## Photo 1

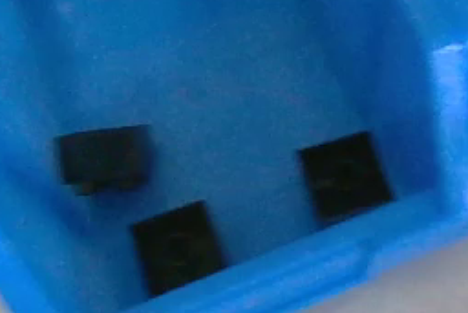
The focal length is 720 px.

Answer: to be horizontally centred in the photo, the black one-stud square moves left.
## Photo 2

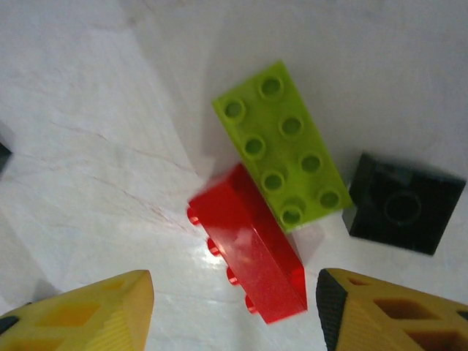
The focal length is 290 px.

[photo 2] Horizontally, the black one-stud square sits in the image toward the right.
